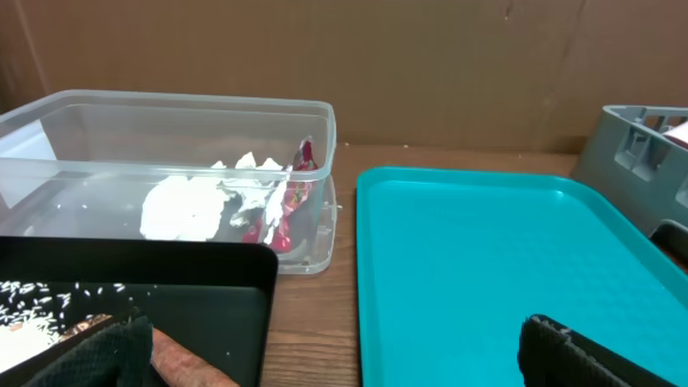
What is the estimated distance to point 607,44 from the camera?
1.771 feet

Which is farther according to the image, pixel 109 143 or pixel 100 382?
pixel 109 143

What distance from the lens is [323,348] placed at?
0.28m

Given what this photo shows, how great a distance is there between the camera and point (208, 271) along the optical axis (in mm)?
317

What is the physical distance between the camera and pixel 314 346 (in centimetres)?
28.5

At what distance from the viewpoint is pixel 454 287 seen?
0.34 m

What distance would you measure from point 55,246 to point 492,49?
1.827ft

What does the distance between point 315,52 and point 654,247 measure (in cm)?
46.0

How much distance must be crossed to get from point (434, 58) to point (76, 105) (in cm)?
45.6

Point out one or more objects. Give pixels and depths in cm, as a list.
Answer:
- stick (194, 376): 22.5 cm

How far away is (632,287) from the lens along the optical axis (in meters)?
0.36

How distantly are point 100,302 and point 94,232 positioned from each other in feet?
0.20

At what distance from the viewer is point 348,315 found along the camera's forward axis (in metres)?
0.31

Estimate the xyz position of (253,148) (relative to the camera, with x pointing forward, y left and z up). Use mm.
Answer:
(478, 112, 55)

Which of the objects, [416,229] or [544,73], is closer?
[416,229]

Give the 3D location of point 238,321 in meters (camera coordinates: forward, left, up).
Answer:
(0.297, 0.082, -0.099)

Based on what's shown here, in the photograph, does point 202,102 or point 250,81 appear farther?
point 250,81

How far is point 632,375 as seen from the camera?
0.07 metres
